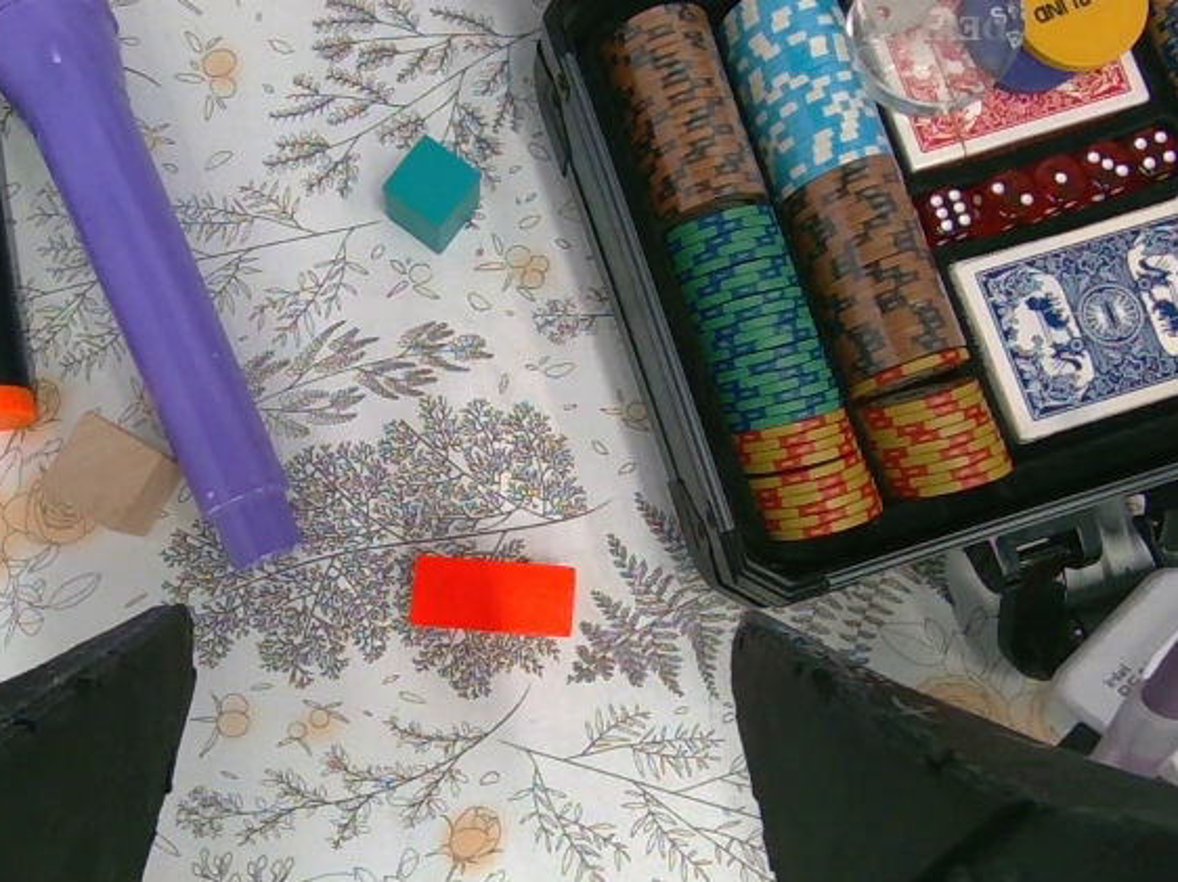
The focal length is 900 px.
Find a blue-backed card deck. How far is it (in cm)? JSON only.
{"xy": [1101, 309], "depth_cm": 30.8}
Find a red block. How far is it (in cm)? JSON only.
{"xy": [478, 596], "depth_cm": 30.7}
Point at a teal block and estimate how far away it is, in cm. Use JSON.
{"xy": [434, 183], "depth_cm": 31.1}
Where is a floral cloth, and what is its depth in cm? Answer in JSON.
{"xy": [460, 818], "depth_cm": 31.4}
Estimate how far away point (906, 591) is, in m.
0.321
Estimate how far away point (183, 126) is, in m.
0.339
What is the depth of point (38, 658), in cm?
31.8
